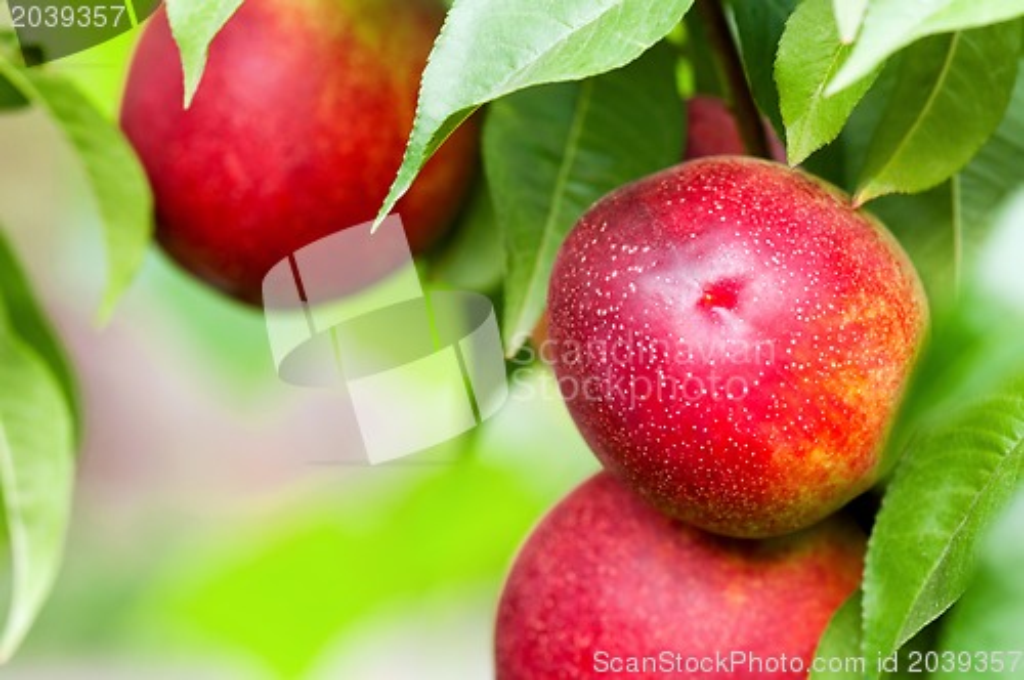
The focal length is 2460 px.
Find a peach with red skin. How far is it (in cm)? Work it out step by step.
Location: (734, 341)
Edge pixels: (619, 189), (852, 496)
Size in the image = √((852 − 619)² + (496 − 189)²) = 385 px
True size ≈ 6.6 cm
Depth = focal length × true size ÷ size in the image = 2460 × 6.6 ÷ 385 = 42.2 cm
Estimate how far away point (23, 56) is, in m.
0.504
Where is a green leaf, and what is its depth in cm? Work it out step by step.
Location: (570, 164)
Edge pixels: (504, 336), (660, 46)
Size in the image = √((660 − 504)² + (336 − 46)²) = 329 px
True size ≈ 6.6 cm
Depth = focal length × true size ÷ size in the image = 2460 × 6.6 ÷ 329 = 49.3 cm
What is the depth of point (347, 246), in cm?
51.9
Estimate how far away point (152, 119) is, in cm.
51.8
